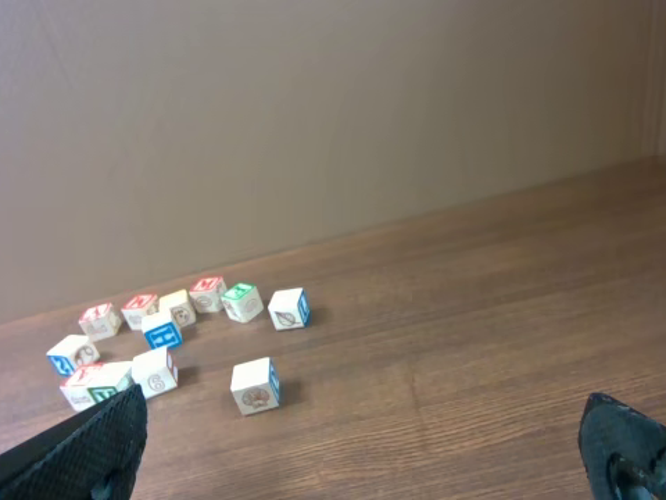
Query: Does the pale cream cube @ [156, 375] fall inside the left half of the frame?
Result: Yes
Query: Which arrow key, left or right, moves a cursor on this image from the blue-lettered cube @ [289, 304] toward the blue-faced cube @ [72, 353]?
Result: Left
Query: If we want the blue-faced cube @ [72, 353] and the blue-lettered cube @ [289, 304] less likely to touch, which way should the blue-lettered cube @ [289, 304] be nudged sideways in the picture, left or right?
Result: Right
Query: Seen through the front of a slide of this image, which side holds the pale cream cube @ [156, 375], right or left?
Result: Left
